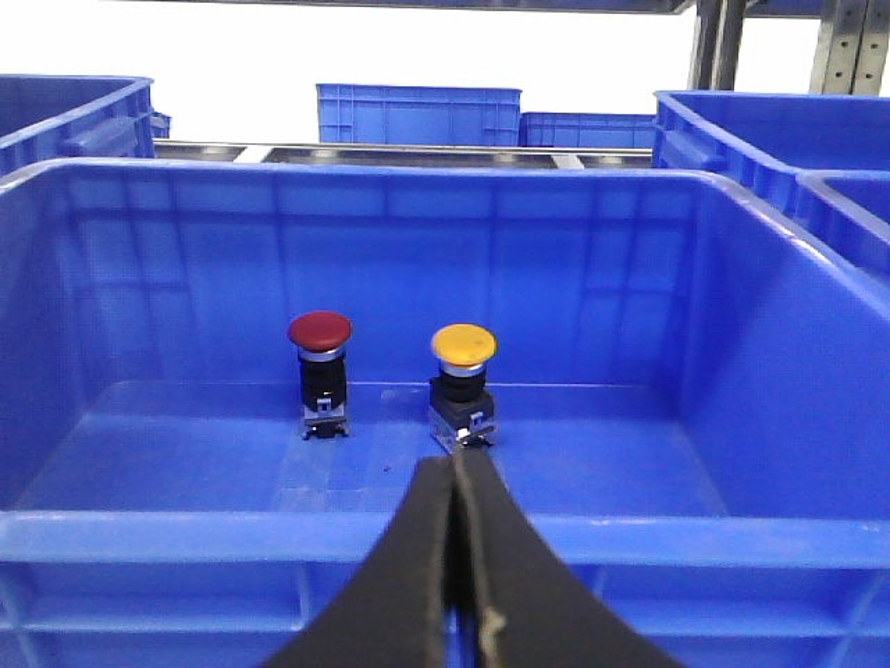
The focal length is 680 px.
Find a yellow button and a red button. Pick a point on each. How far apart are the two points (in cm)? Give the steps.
Yellow button: at (462, 344), depth ≈ 39.3 cm
Red button: at (320, 331), depth ≈ 40.5 cm
Gap in the image plane ≈ 8.5 cm
Depth gap = 40.5 - 39.3 = 1.2 cm
Straight-line distance = √(gap in the image plane² + depth gap²) = √(8.5² + 1.2²) = 8.6 cm
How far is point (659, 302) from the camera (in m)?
0.455
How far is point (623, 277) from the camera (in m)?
0.448
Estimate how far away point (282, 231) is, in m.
0.433
